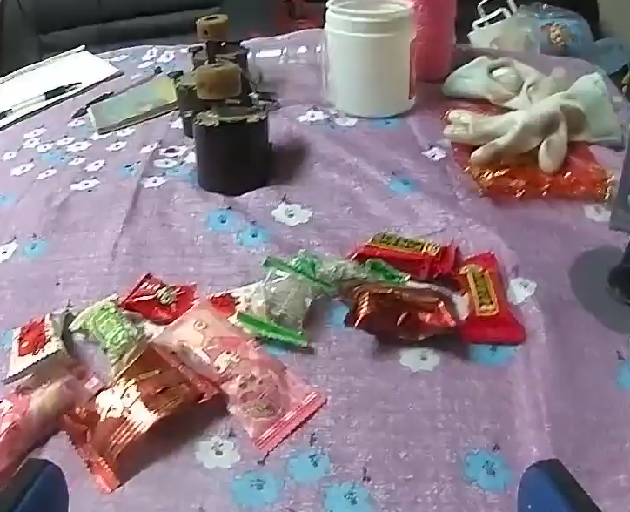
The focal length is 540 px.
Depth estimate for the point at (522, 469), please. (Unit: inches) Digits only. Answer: 9
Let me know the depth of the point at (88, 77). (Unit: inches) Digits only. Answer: 24
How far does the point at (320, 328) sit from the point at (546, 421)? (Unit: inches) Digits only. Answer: 5
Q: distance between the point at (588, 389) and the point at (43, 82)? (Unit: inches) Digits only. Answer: 27
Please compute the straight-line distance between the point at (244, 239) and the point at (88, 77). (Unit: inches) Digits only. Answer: 16
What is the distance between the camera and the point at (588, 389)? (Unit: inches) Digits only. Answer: 10
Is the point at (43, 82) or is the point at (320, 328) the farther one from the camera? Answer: point at (43, 82)
